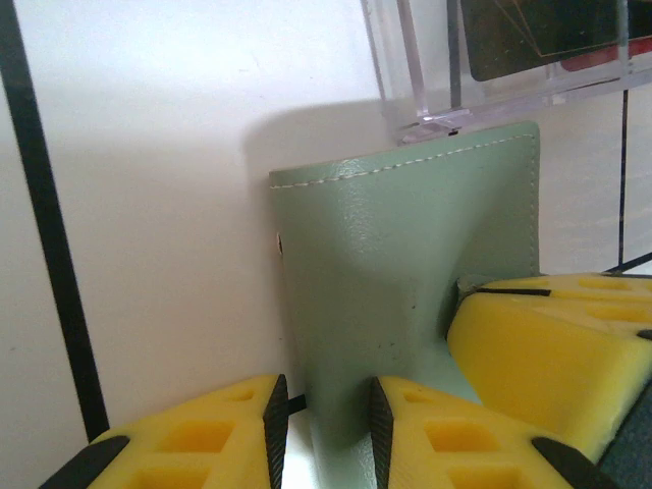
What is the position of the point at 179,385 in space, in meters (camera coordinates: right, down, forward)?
(-0.030, 0.029, 0.083)

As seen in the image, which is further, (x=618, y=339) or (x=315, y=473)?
(x=315, y=473)

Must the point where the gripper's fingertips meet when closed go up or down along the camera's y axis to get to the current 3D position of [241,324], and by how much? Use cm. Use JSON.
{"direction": "up", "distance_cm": 1.7}

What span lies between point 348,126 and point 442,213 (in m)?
0.030

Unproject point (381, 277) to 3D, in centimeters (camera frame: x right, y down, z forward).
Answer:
(1.3, 0.7, 8.8)

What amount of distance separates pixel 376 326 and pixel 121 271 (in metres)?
0.054

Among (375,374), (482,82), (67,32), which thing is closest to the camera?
(67,32)

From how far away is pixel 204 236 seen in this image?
0.270 ft

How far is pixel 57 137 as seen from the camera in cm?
6.8

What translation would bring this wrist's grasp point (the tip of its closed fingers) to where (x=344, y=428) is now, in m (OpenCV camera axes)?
(0.003, 0.008, 0.001)

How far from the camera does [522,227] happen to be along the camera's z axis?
0.351 feet

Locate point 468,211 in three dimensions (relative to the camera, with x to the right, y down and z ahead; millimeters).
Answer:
(35, -9, 96)

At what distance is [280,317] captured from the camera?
93mm

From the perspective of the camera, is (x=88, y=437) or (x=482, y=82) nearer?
(x=88, y=437)

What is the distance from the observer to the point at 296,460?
0.327 ft

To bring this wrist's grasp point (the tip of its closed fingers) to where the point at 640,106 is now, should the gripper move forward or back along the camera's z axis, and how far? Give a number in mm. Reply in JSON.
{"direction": "forward", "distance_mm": 75}

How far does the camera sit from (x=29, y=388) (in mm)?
69

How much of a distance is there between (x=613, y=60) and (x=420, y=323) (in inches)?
2.97

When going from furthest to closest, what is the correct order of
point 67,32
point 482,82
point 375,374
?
point 482,82 > point 375,374 > point 67,32

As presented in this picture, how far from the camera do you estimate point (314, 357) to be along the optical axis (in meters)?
0.088

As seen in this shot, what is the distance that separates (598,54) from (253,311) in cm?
9.8

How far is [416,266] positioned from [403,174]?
21 millimetres

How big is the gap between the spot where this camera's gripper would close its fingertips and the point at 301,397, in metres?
0.009

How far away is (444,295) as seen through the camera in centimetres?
9.9

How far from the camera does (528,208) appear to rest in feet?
0.350

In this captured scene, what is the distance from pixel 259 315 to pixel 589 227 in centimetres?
13.9

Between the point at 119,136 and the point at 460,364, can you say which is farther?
the point at 460,364
